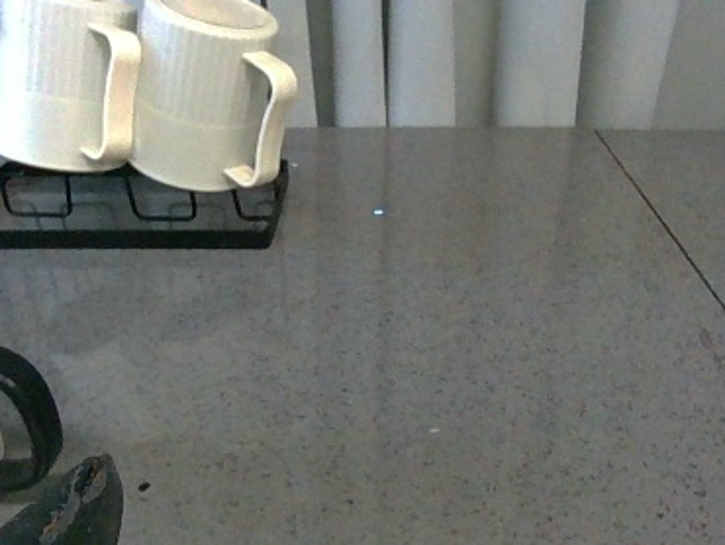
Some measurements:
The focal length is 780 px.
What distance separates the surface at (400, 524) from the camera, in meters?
0.295 meters

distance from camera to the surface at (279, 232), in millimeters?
522 millimeters

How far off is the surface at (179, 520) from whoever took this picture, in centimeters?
29.7 centimeters

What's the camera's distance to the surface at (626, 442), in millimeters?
337 millimeters

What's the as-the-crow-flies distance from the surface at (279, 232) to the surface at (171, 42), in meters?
0.151 meters

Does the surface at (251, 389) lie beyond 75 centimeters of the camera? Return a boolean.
false

